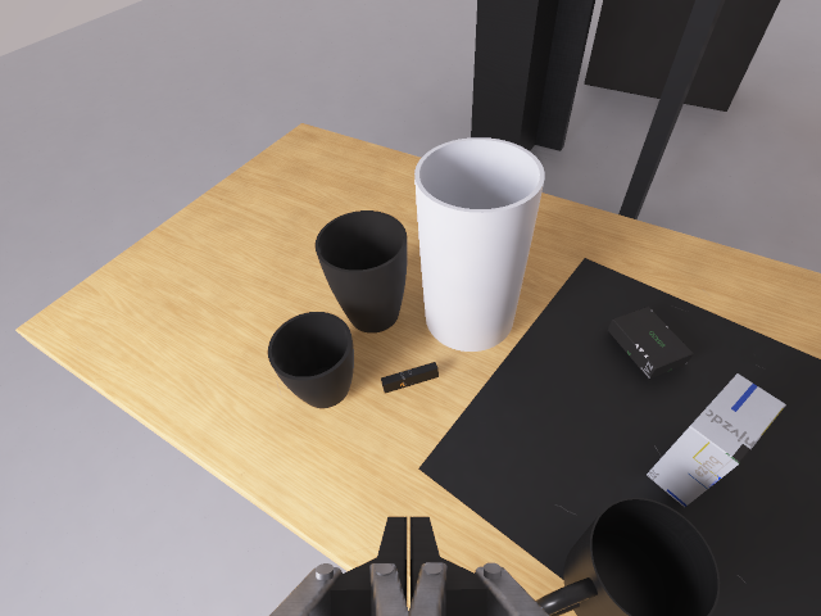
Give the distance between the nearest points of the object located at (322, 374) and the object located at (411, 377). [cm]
approx. 2.6 centimetres
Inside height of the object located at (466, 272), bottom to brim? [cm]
approx. 17.7 centimetres
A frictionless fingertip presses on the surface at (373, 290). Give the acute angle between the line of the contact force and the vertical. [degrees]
approx. 85 degrees
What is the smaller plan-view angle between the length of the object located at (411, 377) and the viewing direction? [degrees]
approx. 76 degrees
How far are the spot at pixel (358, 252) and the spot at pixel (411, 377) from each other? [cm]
approx. 14.6 centimetres
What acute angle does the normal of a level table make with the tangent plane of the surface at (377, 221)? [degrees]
approx. 3 degrees
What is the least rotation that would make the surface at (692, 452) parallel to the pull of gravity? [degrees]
approx. 0 degrees
